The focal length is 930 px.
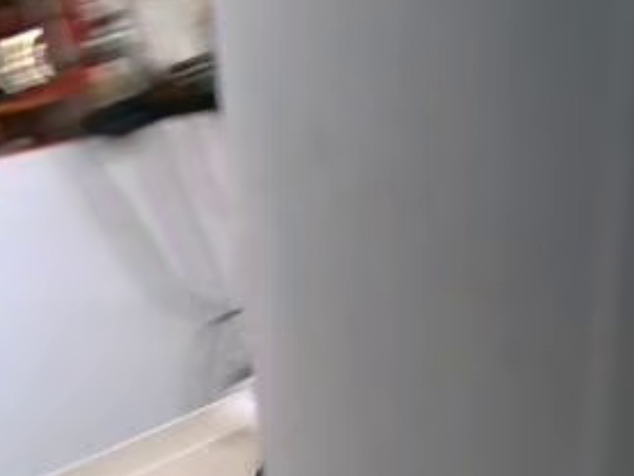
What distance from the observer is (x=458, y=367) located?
4.9 cm

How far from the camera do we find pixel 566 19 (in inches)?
1.62

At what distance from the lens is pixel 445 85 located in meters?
0.045

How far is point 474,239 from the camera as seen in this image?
0.046 meters

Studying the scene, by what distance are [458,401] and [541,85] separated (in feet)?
0.057

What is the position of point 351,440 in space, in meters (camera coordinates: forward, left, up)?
(0.055, -0.002, -0.012)

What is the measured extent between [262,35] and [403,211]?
0.044 ft

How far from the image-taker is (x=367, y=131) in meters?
0.049

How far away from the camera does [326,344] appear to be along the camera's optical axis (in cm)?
5.5

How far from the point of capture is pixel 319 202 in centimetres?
5.3

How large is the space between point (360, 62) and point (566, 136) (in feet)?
0.038

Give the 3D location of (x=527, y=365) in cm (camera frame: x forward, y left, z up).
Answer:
(4.6, -1.1, -0.7)

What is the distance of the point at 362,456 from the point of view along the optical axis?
0.055 meters

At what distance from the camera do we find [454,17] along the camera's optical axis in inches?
1.73

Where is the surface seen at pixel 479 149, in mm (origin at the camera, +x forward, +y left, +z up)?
(45, -8, 4)
